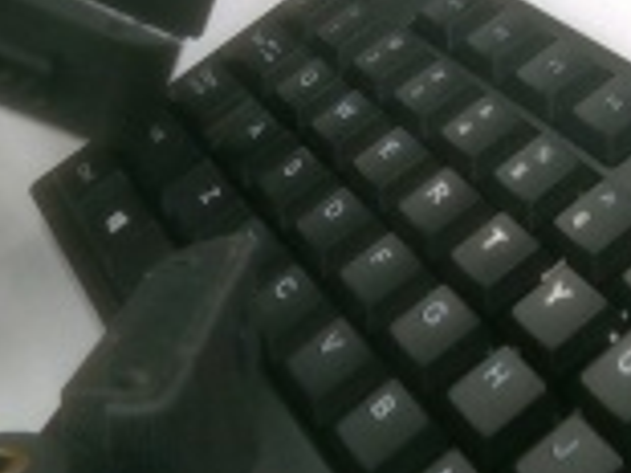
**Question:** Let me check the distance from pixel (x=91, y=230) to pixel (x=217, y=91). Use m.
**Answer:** 0.048 m

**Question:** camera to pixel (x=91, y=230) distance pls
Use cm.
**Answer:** 22.5 cm

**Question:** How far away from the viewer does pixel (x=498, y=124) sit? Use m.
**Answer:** 0.190 m

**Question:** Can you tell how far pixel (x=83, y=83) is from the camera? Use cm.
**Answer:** 16.3 cm

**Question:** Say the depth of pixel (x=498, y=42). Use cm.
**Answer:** 20.5 cm

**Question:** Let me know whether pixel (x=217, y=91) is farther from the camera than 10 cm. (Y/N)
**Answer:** Y

